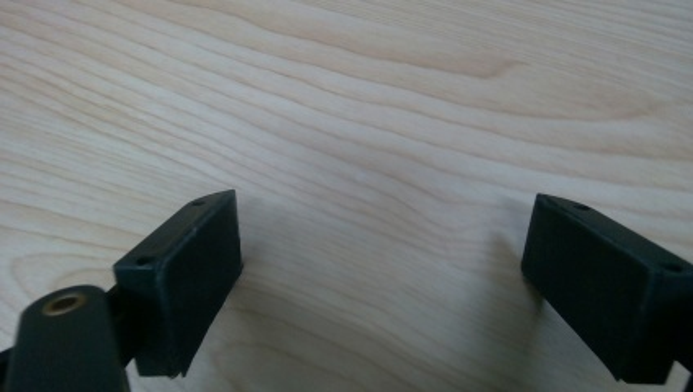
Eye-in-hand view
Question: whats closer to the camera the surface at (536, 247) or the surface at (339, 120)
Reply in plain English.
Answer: Measured from the camera, the closer of the surface at (536, 247) and the surface at (339, 120) is the surface at (536, 247).

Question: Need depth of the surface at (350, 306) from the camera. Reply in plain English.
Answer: In this image, the depth of the surface at (350, 306) is roughly 3.8 in.

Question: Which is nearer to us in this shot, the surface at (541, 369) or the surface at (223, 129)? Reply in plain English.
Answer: Of the surface at (541, 369) and the surface at (223, 129), the one in front from the camera's view is the surface at (541, 369).

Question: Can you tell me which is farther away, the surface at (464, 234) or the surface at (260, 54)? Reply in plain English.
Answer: Of the two, the surface at (464, 234) and the surface at (260, 54), the farther is the surface at (260, 54).

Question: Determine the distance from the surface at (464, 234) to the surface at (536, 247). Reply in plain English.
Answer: The surface at (464, 234) and the surface at (536, 247) sit about 0.9 in from each other.

